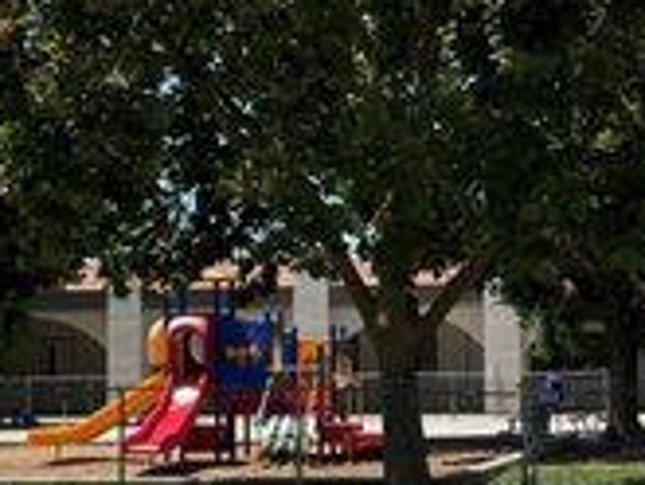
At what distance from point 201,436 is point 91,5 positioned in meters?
16.2

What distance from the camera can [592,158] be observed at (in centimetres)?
2175

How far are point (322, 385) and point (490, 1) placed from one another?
52.9 feet

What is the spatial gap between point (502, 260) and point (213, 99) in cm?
376

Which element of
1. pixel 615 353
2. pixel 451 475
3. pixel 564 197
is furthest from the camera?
pixel 615 353

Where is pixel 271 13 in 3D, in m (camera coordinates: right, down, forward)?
(-0.53, -2.37, 20.86)

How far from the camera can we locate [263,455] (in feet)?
118

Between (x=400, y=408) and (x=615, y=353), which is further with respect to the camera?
(x=615, y=353)

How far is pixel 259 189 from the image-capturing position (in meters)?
21.4

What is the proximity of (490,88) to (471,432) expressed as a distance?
90.1 ft

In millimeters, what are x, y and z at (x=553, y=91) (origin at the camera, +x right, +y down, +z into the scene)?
(2444, -1591, 21246)

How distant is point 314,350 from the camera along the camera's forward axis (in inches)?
1573

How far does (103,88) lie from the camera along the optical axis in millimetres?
21994

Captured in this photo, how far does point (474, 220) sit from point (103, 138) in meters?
4.25

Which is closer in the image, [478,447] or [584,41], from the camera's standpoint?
[584,41]

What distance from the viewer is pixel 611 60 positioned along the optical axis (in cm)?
2114

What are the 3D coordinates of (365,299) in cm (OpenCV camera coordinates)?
(53, 70, 2462)

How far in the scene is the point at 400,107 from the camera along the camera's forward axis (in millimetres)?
20729

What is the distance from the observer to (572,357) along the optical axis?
6113 centimetres

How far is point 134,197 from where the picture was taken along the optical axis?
2368cm

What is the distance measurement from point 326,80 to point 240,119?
5.05 ft

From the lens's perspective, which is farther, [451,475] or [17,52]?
[451,475]

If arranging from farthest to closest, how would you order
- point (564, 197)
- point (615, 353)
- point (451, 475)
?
point (615, 353), point (451, 475), point (564, 197)
